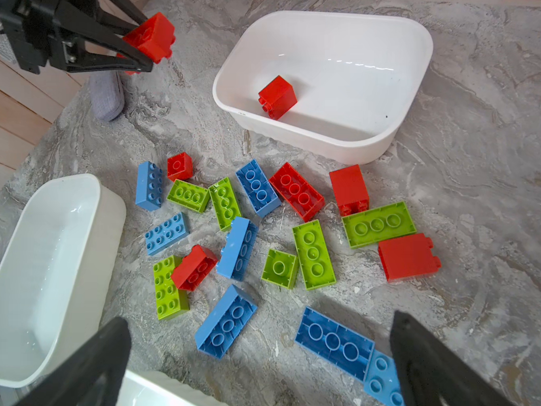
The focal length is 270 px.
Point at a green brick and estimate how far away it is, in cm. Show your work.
Position in the image: (381, 224)
Edge pixels: (346, 233), (410, 216)
Size in pixels = sqrt((410 - 346)**2 + (233 - 216)**2) = 66 px
Real size ~ 6.4 cm
Depth = focal length * real size / size in pixels = 270 * 6.4 / 66 = 26.2 cm
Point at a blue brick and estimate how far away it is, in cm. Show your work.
Position in the image: (220, 329)
Edge pixels: (210, 313), (239, 333)
Size in pixels = sqrt((239 - 210)**2 + (333 - 313)**2) = 35 px
Real size ~ 3.9 cm
Depth = focal length * real size / size in pixels = 270 * 3.9 / 35 = 30.1 cm
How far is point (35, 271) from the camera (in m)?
0.42
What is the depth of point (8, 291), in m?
0.38
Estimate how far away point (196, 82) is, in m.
0.49
